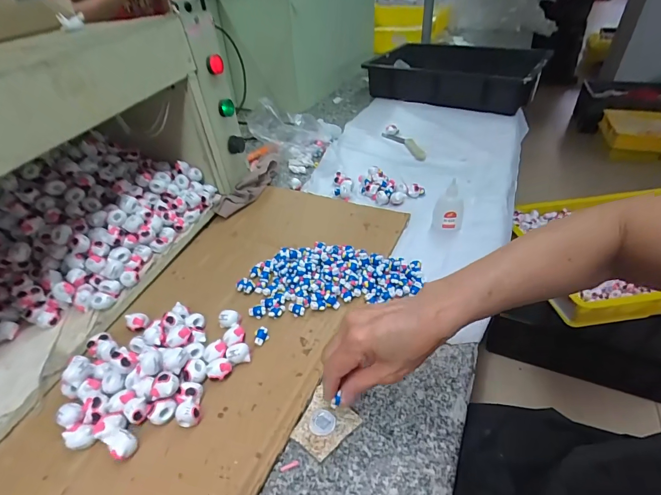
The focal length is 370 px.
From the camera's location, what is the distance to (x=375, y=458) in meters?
0.343

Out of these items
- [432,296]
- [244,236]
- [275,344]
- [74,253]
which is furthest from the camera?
[244,236]

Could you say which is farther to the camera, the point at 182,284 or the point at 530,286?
the point at 182,284

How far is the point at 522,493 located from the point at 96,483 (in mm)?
422

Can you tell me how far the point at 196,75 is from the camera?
57.2 centimetres

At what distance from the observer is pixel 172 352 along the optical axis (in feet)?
1.307

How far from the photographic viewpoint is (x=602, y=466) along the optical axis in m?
0.245

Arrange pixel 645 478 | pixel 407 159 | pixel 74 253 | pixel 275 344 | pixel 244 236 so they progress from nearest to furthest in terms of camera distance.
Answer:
pixel 645 478 → pixel 275 344 → pixel 74 253 → pixel 244 236 → pixel 407 159

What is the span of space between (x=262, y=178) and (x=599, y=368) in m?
1.076

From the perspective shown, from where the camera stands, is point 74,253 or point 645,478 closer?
point 645,478

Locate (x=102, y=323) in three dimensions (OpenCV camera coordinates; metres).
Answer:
(-0.282, 0.094, 0.461)

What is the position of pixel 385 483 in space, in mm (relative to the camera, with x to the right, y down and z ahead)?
(48, 208, 326)

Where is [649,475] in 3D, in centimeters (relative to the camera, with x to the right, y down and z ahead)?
(18.7, 13.4, 21.8)

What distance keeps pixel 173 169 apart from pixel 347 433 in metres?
0.510

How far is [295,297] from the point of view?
47.9 cm

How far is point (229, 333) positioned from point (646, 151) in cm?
252.1

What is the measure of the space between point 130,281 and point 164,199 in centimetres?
15.9

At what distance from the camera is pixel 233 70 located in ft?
3.599

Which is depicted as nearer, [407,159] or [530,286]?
[530,286]

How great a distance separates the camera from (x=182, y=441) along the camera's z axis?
1.169ft

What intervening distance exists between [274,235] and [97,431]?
1.128ft

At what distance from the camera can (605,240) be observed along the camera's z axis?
0.323m

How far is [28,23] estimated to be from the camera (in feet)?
1.852
